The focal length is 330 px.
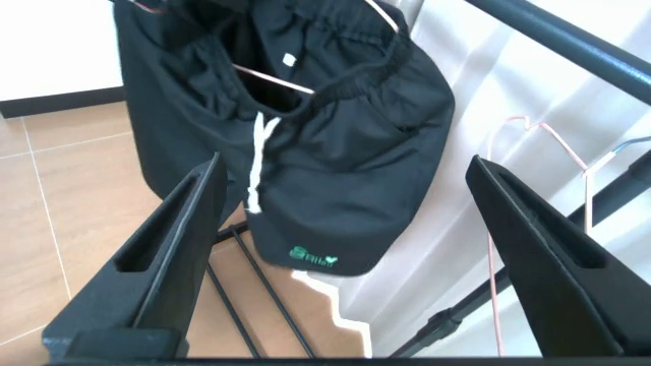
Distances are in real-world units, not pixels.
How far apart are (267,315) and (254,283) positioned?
0.473 feet

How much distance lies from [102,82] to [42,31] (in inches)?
14.34

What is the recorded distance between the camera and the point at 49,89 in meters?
1.651

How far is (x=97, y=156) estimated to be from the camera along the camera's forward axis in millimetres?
1567

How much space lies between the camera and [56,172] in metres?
1.440

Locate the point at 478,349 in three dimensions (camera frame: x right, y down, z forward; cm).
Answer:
(42.3, 45.6, 88.4)

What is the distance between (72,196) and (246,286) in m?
0.850

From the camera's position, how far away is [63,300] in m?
1.103

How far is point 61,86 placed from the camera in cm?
167.8

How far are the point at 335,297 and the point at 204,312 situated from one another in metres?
0.524

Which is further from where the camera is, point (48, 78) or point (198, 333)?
point (48, 78)

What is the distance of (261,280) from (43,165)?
1122mm

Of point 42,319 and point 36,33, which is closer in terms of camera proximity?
point 42,319

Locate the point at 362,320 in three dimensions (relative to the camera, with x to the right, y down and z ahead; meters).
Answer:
(0.156, 0.556, 1.312)

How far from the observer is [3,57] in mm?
1442

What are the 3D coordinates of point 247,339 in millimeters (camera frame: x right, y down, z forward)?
(-277, 566, 1177)

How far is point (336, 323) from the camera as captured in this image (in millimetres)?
1325

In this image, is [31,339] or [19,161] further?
[19,161]

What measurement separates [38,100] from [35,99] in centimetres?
1.2

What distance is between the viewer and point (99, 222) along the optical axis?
1339 mm

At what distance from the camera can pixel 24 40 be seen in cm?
145.1
